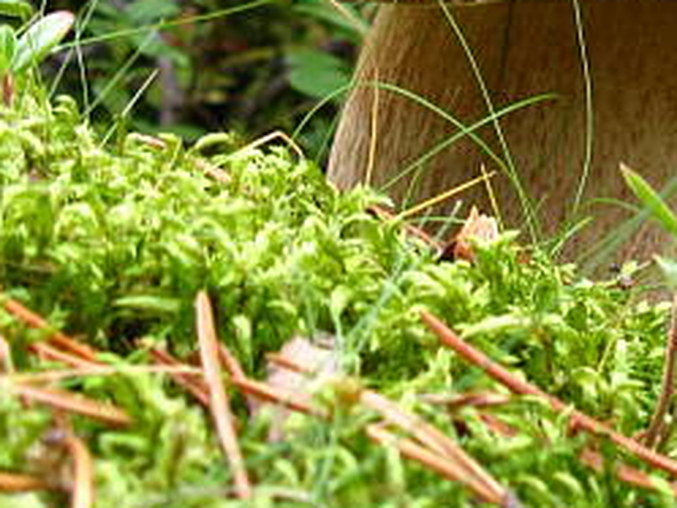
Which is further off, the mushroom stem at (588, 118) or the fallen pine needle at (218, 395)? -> The mushroom stem
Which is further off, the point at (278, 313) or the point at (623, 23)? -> The point at (623, 23)
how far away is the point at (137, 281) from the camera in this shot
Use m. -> 0.266 m
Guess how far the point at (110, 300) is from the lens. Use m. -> 0.263 m
